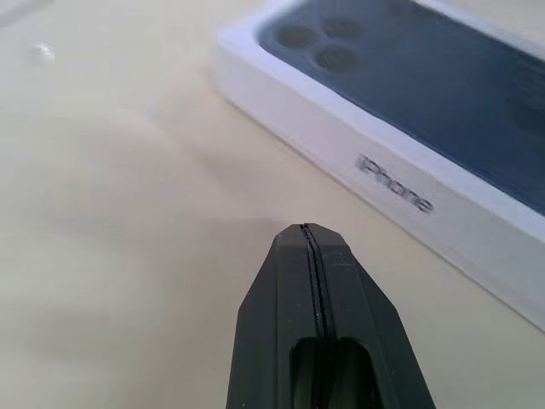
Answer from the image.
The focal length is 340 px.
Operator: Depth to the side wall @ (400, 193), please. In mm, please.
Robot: 101 millimeters
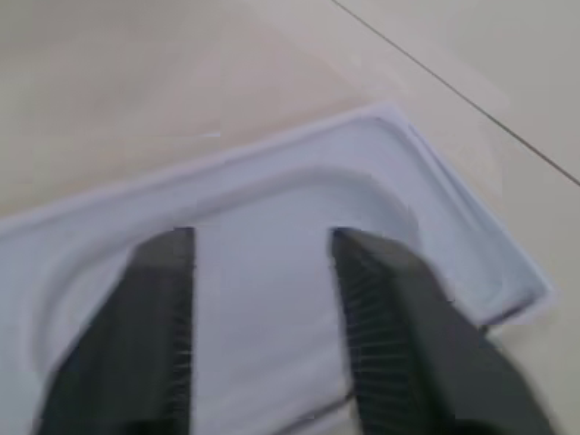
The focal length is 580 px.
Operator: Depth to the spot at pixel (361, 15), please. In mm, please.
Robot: 292 millimeters
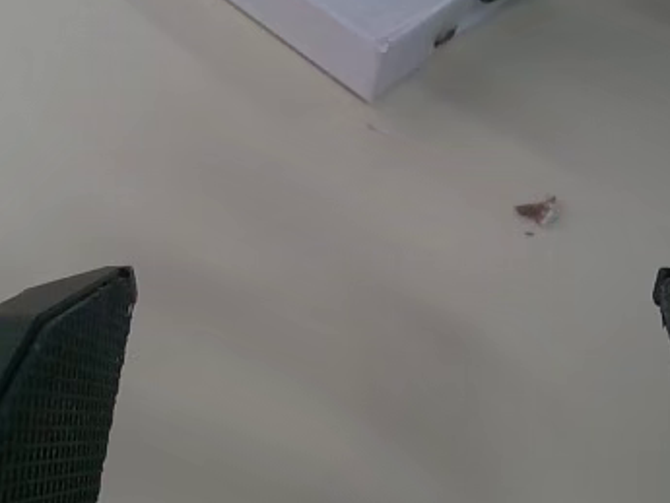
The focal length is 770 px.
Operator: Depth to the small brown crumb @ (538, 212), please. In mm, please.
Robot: 207 millimeters
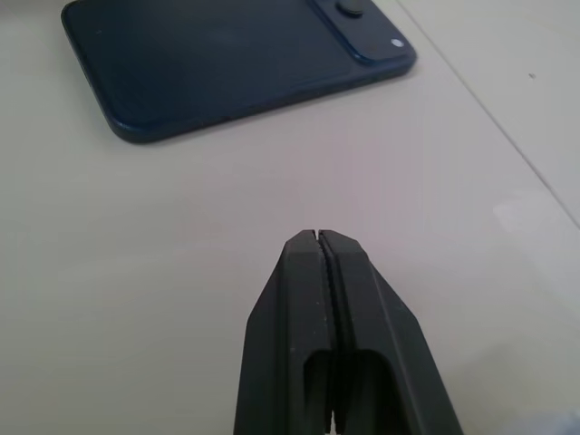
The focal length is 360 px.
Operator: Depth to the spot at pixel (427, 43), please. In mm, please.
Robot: 267 millimeters
